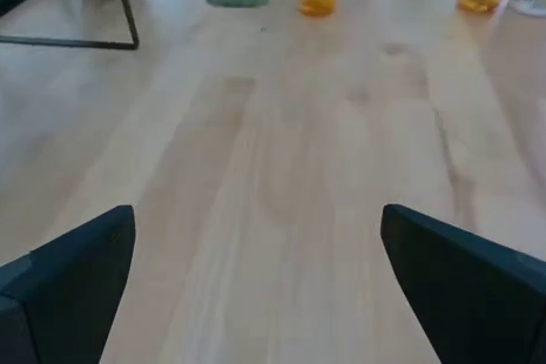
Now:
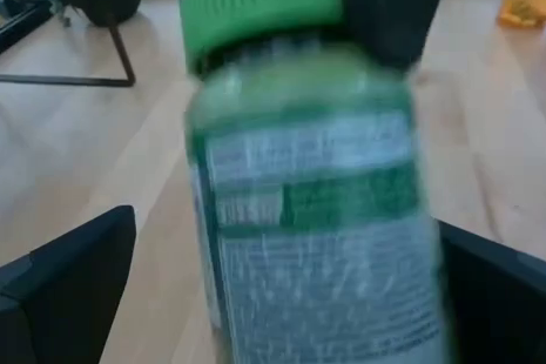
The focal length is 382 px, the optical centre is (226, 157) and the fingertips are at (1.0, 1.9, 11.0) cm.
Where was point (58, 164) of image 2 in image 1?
[61, 122]
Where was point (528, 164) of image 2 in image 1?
[475, 116]
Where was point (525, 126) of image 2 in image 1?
[475, 88]
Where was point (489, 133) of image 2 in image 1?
[445, 92]
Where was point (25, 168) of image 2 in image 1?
[27, 127]
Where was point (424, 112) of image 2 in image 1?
[393, 74]
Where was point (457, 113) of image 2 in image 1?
[421, 76]
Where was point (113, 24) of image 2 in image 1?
out of view
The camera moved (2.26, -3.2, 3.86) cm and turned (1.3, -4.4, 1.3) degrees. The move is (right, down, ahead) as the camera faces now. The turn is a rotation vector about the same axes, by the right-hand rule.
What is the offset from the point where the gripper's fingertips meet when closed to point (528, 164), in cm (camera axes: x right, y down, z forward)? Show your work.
In image 1: (475, 116)
Lens distortion: small
Corrected for the turn = (475, 116) rotated by (-1.3, 4.4, -1.3) degrees = (517, 116)
Parallax in y = 116 - 164 = -48 px
Pixels from centre = 116 - 157 = -41 px
Depth = (focal length · move down - pixels from centre · move ahead) / parallax = (382 · (-3.2) - (-41) · 3.86) / (-48) = (-1222.4 - (-158.26)) / (-48) = -1064.14 / (-48) = 22.2 cm
Right of the camera ≈ 17.9 cm
Down from the camera ≈ 0.4 cm
From the fingertips = (right, down, depth) - fingertips = (17.9, 0.4, 22.2) - (1.0, 1.9, 11.0) = (16.9, -1.5, 11.2) cm
Between the fingers? no
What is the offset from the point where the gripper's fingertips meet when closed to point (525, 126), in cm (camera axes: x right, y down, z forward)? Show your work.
In image 1: (475, 88)
Lens distortion: small
Corrected for the turn = (475, 88) rotated by (-1.3, 4.4, -1.3) degrees = (516, 87)
Parallax in y = 87 - 126 = -39 px
Pixels from centre = 87 - 157 = -70 px
Depth = (focal length · move down - pixels from centre · move ahead) / parallax = (382 · (-3.2) - (-70) · 3.86) / (-39) = (-1222.4 - (-270.2)) / (-39) = -952.2 / (-39) = 24.4 cm
Right of the camera ≈ 19.4 cm
Down from the camera ≈ -2.0 cm
From the fingertips = (right, down, depth) - fingertips = (19.4, -2.0, 24.4) - (1.0, 1.9, 11.0) = (18.4, -3.9, 13.4) cm
Between the fingers? no
